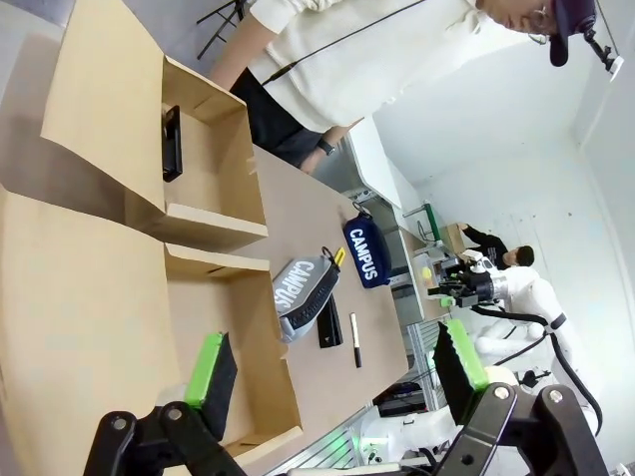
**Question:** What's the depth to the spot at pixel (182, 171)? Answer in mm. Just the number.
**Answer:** 487

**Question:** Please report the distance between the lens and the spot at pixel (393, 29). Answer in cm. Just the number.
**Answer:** 65.4

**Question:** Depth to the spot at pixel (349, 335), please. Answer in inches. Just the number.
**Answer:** 33.4

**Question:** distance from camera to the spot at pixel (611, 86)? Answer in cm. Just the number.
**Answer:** 198.5

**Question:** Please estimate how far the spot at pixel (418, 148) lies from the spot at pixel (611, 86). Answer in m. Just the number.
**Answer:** 1.791

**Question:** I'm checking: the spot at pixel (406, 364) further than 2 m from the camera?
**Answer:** No

